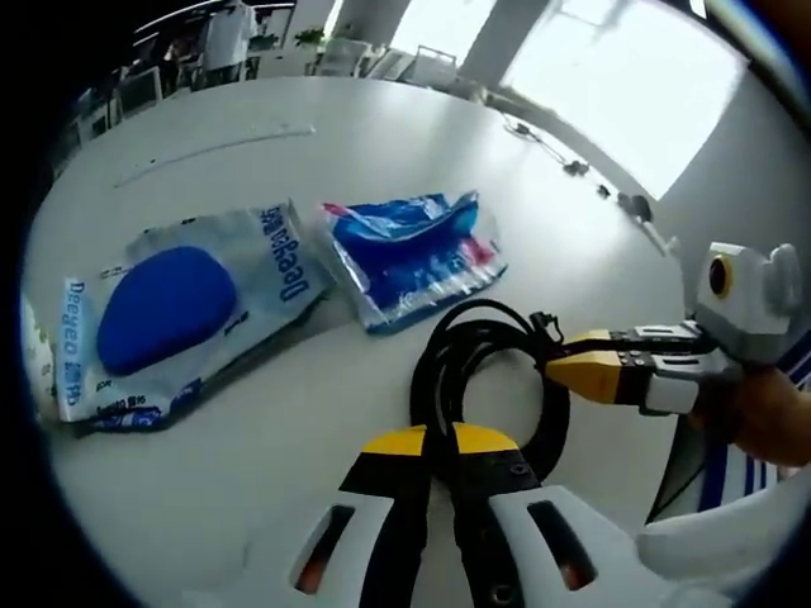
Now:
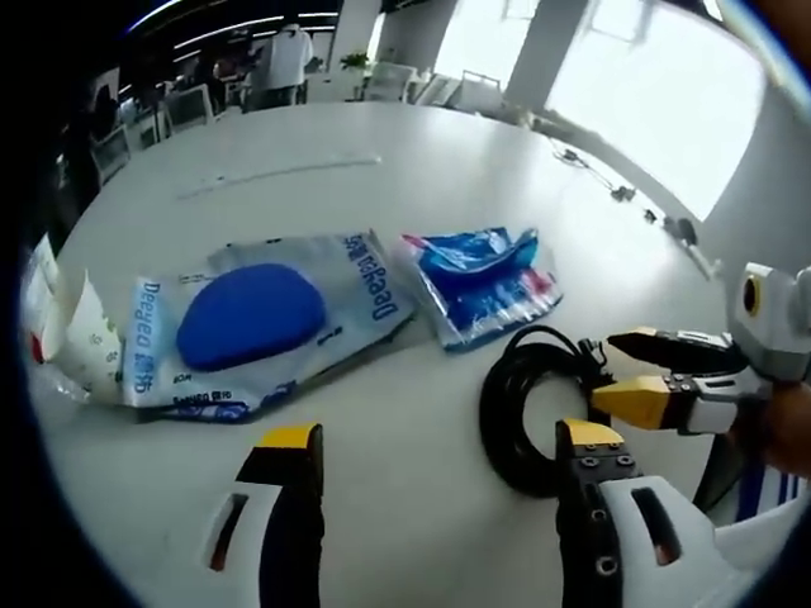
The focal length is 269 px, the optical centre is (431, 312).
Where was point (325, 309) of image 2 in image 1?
[235, 293]
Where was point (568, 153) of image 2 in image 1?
[520, 128]
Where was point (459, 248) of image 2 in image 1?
[388, 216]
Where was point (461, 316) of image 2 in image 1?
[386, 291]
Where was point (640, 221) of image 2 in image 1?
[593, 195]
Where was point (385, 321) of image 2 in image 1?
[294, 302]
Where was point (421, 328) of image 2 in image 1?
[340, 308]
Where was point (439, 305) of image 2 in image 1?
[355, 280]
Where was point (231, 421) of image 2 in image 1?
[147, 429]
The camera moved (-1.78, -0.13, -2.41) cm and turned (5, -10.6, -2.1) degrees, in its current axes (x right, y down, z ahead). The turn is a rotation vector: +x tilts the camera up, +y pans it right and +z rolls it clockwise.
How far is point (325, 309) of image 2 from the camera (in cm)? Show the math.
In image 1: (235, 293)
Lens distortion: too large to triangulate
Estimated depth: about 16.5 cm
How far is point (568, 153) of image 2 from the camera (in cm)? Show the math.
In image 1: (520, 128)
Lens distortion: too large to triangulate
Estimated depth: about 81.8 cm
